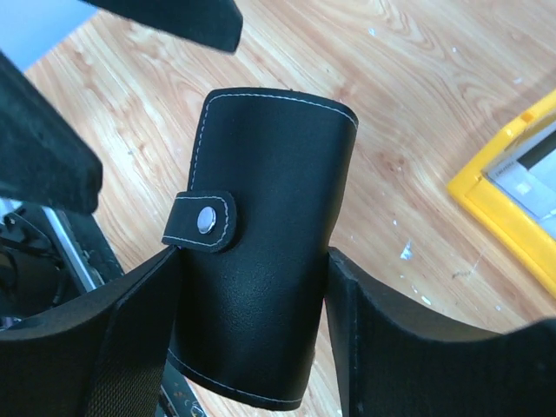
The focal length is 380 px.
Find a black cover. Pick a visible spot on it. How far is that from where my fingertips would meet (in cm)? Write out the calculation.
Where the fingertips would meet: at (252, 255), depth ≈ 14.9 cm
Black cover: at (274, 139), depth ≈ 13.0 cm
Ahead = object depth − fingertip depth = 13.0 − 14.9 = -1.9 cm
Right of the fingertips ≈ 0.8 cm
Down from the fingertips ≈ -4.3 cm
Straight-line distance = √(ahead² + right² + down²) = √((-1.9)² + 0.8² + (-4.3)²) = 4.8 cm
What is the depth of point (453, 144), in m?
0.338
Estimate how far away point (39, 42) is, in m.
0.499
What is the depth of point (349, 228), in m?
0.340
